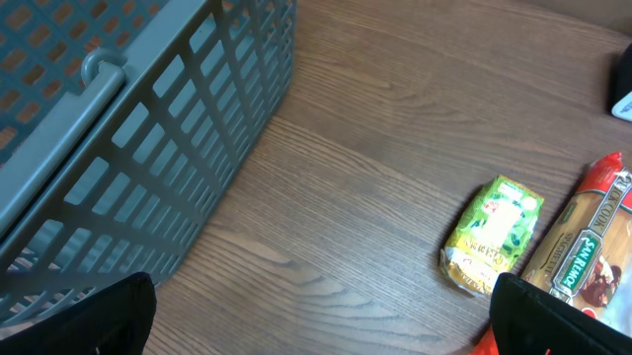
Question: Tell me how far the end effector's fingertips are from the green printed package. Measure in millimeters. Tell me briefly.
Answer: It's 315 mm.

